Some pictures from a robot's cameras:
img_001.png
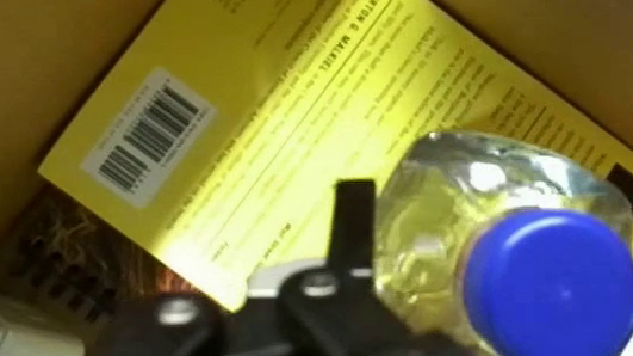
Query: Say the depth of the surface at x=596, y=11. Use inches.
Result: 9.1 inches
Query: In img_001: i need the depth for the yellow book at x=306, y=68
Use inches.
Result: 12.8 inches
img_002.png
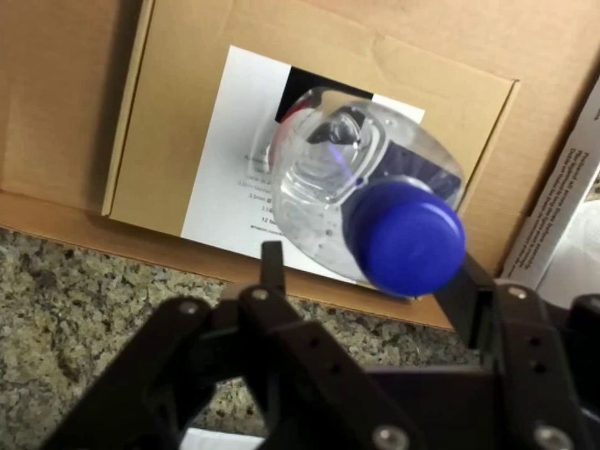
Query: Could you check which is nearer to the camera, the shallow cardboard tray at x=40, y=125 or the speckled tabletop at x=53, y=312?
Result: the shallow cardboard tray
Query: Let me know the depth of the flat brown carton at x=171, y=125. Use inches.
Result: 11.1 inches
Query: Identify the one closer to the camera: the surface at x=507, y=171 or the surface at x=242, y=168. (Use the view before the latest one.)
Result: the surface at x=507, y=171
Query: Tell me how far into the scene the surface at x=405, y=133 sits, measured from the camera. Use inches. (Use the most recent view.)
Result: 6.5 inches
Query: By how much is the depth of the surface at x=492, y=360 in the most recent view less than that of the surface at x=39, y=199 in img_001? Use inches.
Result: 8.9 inches
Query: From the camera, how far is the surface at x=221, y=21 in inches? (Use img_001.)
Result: 12.9 inches
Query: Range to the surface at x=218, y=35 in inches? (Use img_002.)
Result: 10.6 inches
